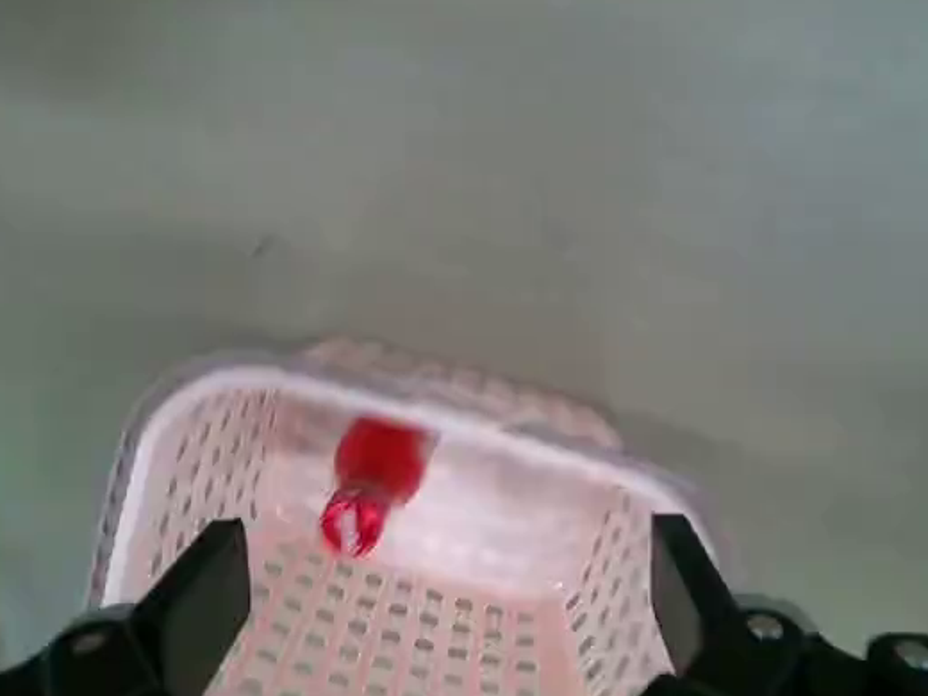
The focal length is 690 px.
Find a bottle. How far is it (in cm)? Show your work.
Pixel: (381, 454)
Edges: (336, 477), (408, 500)
Apparent span = √((408 - 336)² + (500 - 477)²) = 76 px
Physical span ≈ 4.4 cm
Depth = focal length × physical span / apparent span = 690 × 4.4 / 76 = 39.9 cm
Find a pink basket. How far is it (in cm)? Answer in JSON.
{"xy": [500, 588], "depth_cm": 51.2}
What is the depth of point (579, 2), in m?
0.438
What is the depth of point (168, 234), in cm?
47.8
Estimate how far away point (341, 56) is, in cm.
45.0
